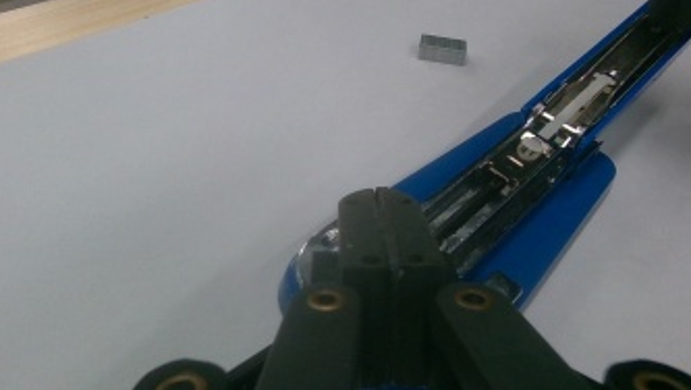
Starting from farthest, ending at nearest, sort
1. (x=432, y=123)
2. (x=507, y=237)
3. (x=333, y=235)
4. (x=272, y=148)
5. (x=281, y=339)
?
(x=432, y=123) > (x=272, y=148) > (x=507, y=237) > (x=333, y=235) > (x=281, y=339)

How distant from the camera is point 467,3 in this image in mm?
286

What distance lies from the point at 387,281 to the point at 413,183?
0.251 ft

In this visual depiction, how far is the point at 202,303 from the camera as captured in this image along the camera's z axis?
5.17 inches

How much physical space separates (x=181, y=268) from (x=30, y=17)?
243mm

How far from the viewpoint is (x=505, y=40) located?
0.257 meters

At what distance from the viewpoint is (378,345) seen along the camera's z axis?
0.263ft

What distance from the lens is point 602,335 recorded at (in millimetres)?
136

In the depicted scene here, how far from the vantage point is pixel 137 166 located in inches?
6.56

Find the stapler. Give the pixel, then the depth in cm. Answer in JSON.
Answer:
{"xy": [478, 183], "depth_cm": 13.4}

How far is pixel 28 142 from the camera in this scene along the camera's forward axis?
0.170 m

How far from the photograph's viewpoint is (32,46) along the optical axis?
0.255 metres

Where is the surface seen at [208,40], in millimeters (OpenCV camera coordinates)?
(-71, -80, 231)

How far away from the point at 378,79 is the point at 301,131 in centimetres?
5.5

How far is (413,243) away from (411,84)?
5.87 inches

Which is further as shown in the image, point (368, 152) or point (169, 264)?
point (368, 152)

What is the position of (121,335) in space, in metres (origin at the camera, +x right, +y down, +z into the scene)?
(-0.063, 0.039, 0.122)

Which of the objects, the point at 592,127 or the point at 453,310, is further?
the point at 592,127
